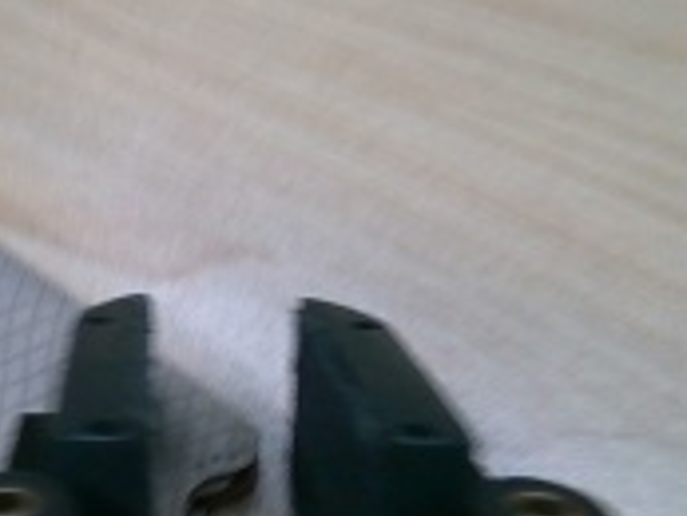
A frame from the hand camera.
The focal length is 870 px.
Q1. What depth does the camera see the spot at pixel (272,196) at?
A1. 13.6 cm.

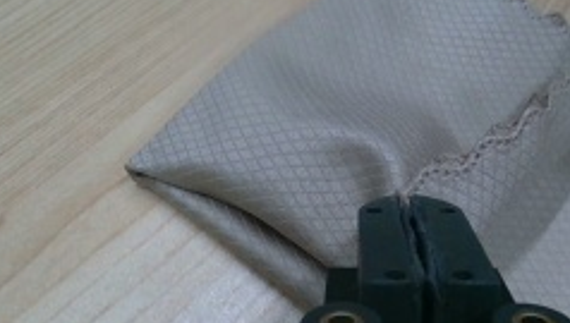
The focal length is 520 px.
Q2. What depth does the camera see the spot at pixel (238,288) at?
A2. 13.2 cm.

